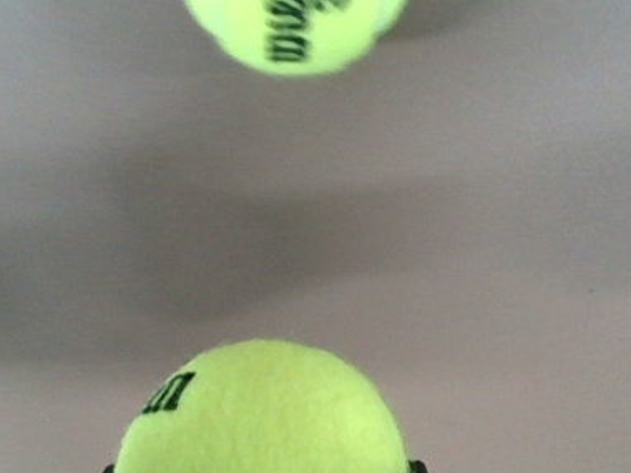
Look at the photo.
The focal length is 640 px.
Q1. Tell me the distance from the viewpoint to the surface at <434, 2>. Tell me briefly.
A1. Maybe 21.8 centimetres.

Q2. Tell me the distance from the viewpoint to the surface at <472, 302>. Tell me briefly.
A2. Maybe 27.7 centimetres.

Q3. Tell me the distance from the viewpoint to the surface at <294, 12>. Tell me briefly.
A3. Maybe 17.3 centimetres.

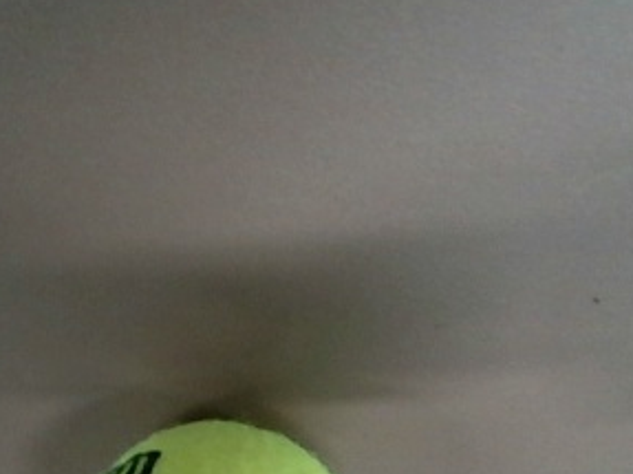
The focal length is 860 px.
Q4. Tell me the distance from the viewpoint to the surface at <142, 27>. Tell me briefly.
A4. Maybe 15.0 centimetres.

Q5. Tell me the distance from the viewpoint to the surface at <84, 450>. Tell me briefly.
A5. Maybe 20.6 centimetres.

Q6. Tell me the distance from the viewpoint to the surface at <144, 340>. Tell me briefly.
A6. Maybe 18.9 centimetres.

